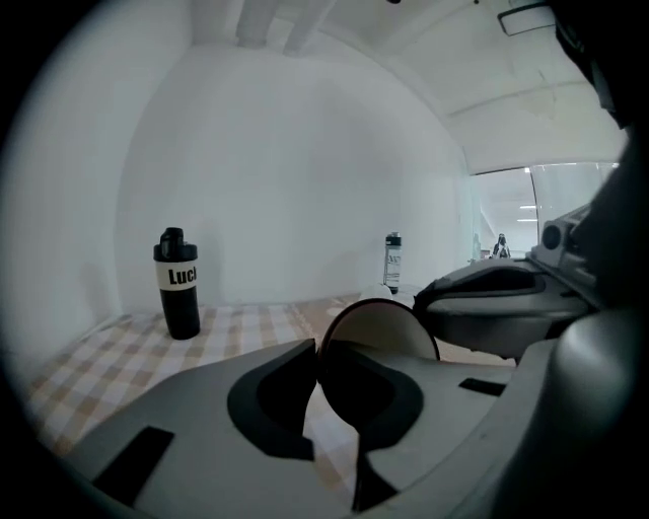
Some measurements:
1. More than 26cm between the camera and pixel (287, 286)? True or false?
true
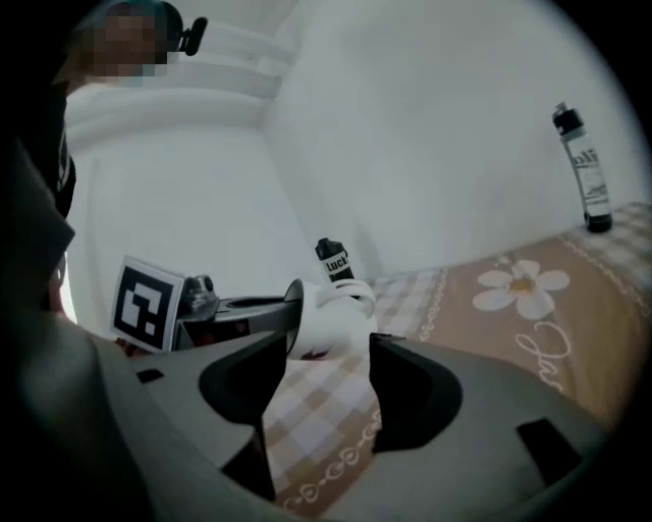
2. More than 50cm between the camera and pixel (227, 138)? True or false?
true
